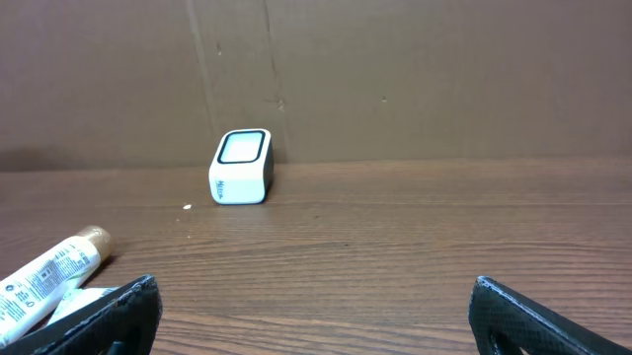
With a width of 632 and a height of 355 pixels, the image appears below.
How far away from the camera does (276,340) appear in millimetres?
290

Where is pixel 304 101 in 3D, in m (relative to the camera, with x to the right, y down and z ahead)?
(-0.016, -0.142, 0.604)

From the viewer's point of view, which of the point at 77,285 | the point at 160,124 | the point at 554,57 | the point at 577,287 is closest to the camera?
the point at 577,287

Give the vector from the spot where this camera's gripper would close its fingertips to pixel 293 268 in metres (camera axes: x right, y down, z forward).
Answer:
(-0.022, 0.074, 0.280)

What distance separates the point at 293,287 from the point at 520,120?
49.2cm

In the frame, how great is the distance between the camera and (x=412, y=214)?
45.1cm

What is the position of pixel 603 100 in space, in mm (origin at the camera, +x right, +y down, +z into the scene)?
(481, -126, 525)

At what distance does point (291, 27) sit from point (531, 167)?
0.478m

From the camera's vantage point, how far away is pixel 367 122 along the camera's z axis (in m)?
0.603

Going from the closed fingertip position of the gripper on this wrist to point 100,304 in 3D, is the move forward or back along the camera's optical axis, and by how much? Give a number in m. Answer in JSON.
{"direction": "back", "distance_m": 0.022}

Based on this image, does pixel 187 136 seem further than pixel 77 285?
Yes

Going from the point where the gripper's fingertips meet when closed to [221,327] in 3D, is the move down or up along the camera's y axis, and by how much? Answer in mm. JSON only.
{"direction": "down", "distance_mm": 112}

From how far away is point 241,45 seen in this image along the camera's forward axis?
579 mm

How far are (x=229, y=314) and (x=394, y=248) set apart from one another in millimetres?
202

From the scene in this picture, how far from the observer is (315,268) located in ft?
1.217

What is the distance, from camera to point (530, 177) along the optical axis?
512 mm

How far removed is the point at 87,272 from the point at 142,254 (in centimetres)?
6.3

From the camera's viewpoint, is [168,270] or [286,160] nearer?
[168,270]

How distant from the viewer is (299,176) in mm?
601

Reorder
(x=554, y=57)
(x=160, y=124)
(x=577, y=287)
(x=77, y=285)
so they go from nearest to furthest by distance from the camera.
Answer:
(x=577, y=287), (x=77, y=285), (x=554, y=57), (x=160, y=124)

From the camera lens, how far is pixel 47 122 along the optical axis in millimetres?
713

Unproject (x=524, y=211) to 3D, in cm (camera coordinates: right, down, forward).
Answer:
(28.7, 4.8, 43.1)

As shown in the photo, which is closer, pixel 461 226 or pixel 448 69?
pixel 461 226

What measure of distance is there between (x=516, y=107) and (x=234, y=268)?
53.0 cm

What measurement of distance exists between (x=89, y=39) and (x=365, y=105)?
0.550m

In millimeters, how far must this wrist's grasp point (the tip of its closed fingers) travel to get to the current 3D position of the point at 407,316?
245

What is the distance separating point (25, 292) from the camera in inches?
12.61
